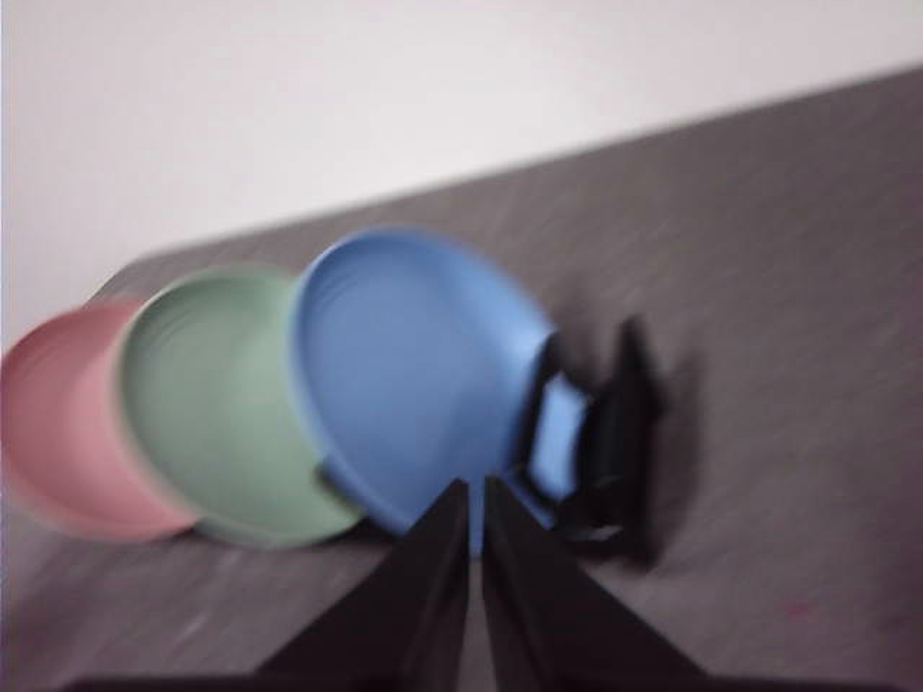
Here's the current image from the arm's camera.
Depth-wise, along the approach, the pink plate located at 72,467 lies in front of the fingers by 11.6 inches.
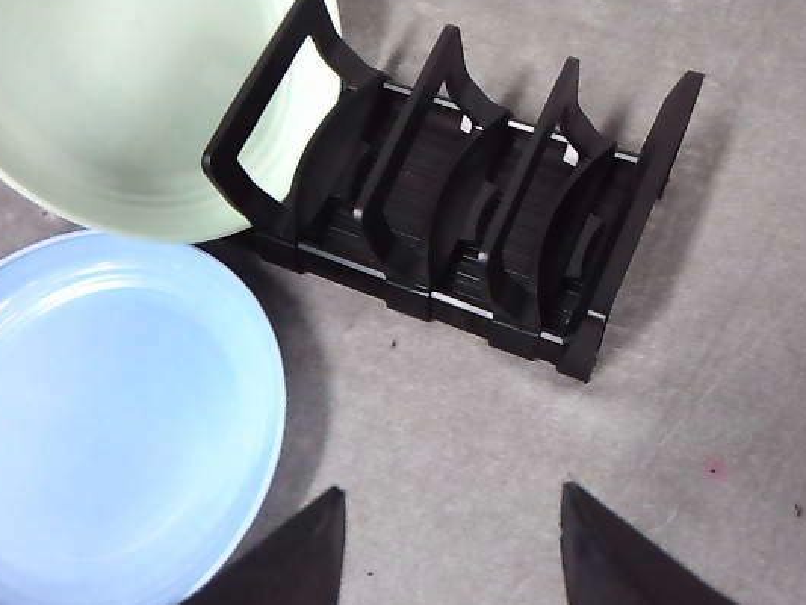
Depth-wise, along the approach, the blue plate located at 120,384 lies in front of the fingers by 8.1 inches.
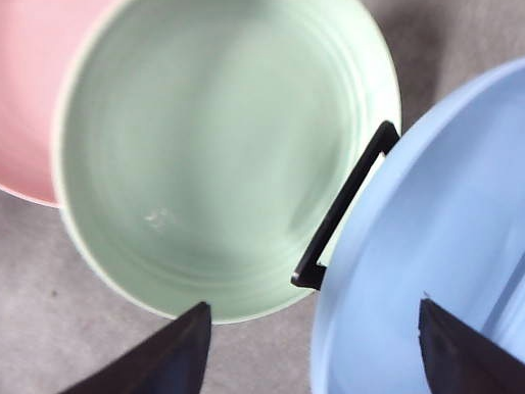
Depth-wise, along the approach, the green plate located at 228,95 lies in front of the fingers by 6.1 inches.
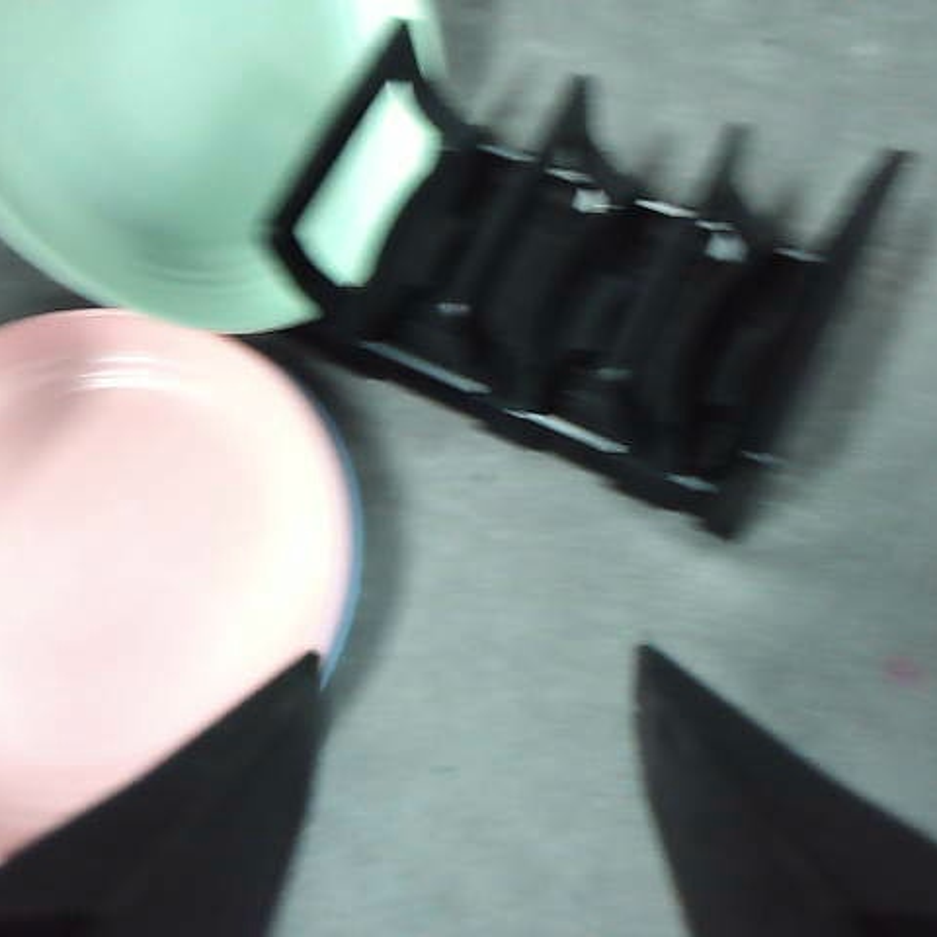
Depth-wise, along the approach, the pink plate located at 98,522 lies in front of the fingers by 8.3 inches.
